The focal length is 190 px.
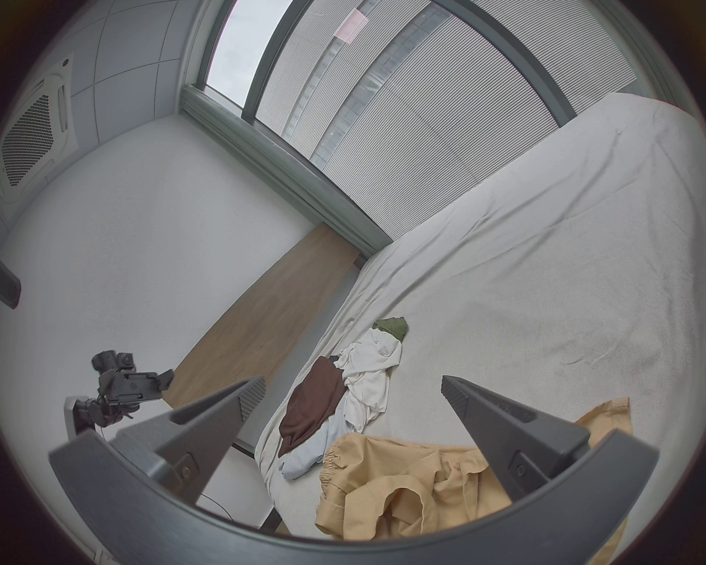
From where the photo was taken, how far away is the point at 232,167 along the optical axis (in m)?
1.259

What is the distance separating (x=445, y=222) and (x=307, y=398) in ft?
3.002

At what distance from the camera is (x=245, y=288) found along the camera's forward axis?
1008mm

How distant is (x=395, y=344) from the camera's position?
48.1 centimetres

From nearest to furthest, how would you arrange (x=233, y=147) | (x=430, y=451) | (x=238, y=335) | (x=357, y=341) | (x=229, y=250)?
1. (x=430, y=451)
2. (x=357, y=341)
3. (x=238, y=335)
4. (x=229, y=250)
5. (x=233, y=147)

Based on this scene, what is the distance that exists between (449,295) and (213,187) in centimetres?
159.7

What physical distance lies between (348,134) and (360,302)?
1.077 meters

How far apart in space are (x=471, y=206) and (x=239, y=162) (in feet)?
5.737

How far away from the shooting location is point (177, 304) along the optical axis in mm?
768

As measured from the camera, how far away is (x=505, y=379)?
21.9cm

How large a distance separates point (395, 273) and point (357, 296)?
270 mm

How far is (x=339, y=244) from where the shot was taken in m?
1.436

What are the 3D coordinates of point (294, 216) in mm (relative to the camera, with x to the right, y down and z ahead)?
(-455, -525, 1424)

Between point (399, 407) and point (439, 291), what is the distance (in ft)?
1.057

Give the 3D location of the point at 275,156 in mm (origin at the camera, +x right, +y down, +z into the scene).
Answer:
(-545, -901, 1151)

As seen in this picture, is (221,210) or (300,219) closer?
(221,210)

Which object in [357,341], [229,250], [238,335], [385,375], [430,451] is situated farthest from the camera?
[229,250]

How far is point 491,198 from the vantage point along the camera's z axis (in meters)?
0.607

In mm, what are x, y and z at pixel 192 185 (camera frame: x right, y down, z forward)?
(-1145, -698, 1013)

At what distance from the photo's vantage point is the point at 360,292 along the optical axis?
1.050 m

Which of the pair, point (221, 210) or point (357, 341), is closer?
point (357, 341)

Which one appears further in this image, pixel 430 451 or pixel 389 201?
pixel 389 201

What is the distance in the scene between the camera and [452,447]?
20.3 cm
